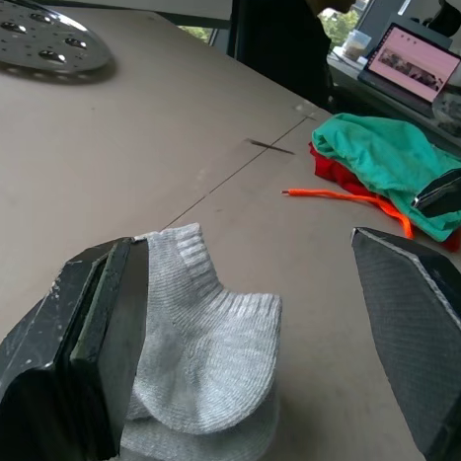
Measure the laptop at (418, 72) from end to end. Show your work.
Real size ≈ 25.7 cm
Endpoints: (375, 50), (443, 86)
Size in pixels = √((443 − 375)² + (86 − 50)²) = 77 px
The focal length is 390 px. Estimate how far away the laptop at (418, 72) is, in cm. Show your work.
Distance = focal length × real size ÷ size in pixels = 390 × 25.7 ÷ 77 = 130.2 cm
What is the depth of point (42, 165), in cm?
26.0
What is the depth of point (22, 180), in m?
0.242
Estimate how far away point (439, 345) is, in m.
0.065
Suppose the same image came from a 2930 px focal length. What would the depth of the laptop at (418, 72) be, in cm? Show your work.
Distance = focal length × real size ÷ size in pixels = 2930 × 25.7 ÷ 77 = 977.9 cm
